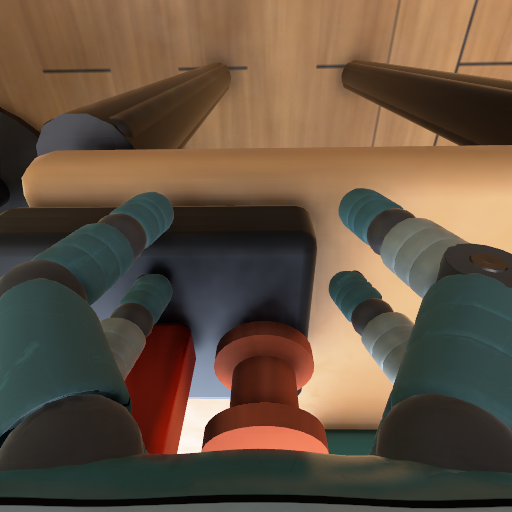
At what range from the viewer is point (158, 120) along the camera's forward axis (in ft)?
0.849

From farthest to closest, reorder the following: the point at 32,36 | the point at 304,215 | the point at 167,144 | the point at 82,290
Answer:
the point at 32,36 > the point at 167,144 > the point at 304,215 > the point at 82,290

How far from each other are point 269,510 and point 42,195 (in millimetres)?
185

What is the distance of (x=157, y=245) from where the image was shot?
0.441ft

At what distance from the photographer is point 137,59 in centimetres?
81.1

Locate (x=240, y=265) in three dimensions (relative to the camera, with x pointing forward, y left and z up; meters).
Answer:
(0.138, 0.007, -0.004)

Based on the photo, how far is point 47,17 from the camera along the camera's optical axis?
76.5cm

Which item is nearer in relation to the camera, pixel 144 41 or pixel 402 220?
pixel 402 220

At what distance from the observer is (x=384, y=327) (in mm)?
106

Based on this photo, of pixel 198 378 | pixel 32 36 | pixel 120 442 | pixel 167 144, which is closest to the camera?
pixel 120 442

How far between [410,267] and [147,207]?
8.3cm

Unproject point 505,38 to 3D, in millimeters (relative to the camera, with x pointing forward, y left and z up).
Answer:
(776, -617, 538)

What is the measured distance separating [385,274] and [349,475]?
0.555ft

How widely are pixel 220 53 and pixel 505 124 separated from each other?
0.732 meters

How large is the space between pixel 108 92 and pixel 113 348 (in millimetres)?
959

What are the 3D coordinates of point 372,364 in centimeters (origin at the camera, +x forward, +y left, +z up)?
(23.6, -8.7, -8.1)

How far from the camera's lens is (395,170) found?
6.28 inches

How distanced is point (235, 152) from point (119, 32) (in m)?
0.855

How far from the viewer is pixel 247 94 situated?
2.797 feet

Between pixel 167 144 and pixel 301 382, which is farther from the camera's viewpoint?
pixel 167 144

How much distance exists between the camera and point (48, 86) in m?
0.848

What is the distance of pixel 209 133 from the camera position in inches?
35.83
